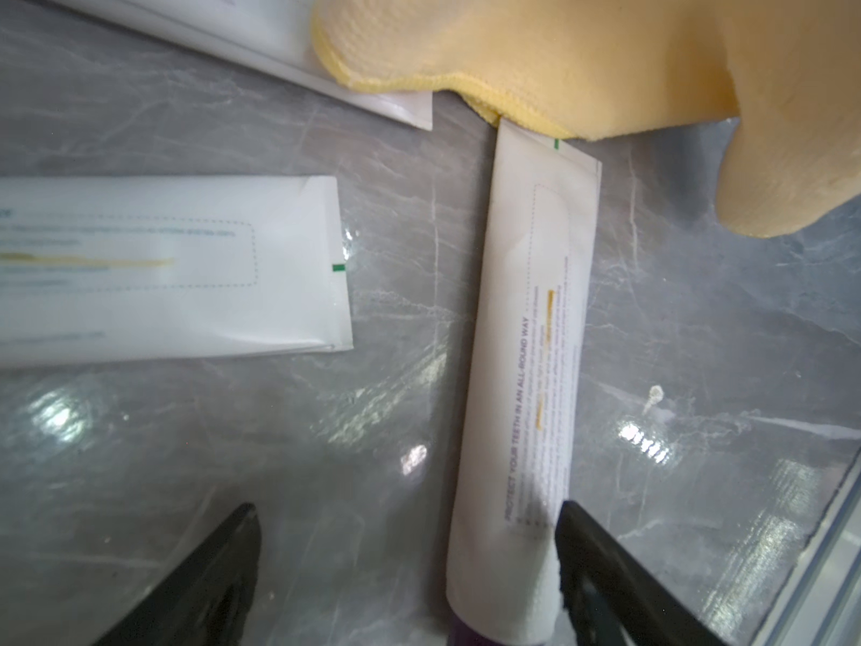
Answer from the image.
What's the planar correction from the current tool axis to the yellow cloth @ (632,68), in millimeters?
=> Right by 72 mm, up by 103 mm.
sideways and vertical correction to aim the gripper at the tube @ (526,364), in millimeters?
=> Right by 36 mm, up by 24 mm.
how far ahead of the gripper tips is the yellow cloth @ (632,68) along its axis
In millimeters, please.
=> About 76 mm.
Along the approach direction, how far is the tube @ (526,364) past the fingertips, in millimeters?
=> About 33 mm.
